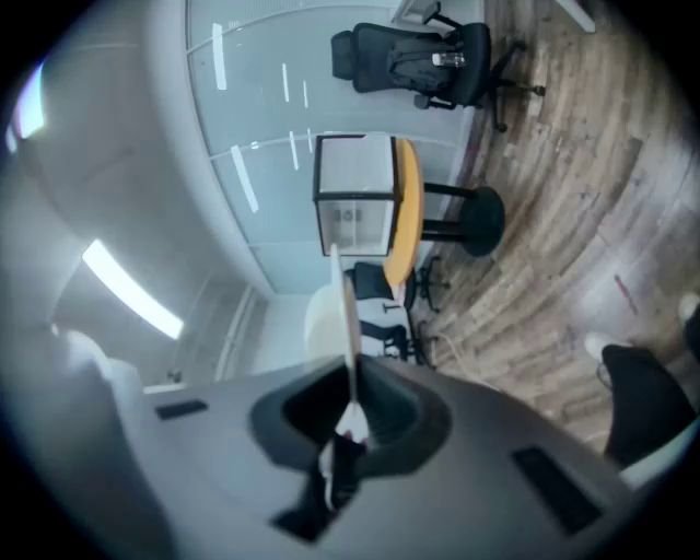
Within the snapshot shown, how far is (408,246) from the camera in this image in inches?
30.01

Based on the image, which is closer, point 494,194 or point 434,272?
point 494,194

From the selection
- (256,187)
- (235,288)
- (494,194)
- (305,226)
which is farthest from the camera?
(235,288)

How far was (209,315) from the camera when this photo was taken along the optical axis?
2.027 meters

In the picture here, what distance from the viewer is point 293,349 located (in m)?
2.182

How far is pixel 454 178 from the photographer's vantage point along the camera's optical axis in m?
1.268

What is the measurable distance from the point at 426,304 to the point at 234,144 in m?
2.703

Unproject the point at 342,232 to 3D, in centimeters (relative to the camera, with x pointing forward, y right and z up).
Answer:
(119.5, -7.2, 32.7)

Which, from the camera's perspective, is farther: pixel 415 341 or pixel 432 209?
pixel 415 341

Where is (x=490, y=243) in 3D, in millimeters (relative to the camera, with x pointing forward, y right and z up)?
(955, 977, 234)

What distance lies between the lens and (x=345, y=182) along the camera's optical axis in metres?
0.764

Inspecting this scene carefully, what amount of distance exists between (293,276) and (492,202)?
2397mm

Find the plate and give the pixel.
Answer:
(348, 318)

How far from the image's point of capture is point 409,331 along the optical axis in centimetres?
234.6

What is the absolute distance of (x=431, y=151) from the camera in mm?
1116

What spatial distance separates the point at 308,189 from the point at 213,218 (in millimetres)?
1263

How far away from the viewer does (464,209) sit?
119.7cm

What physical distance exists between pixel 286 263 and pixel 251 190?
102.0 cm
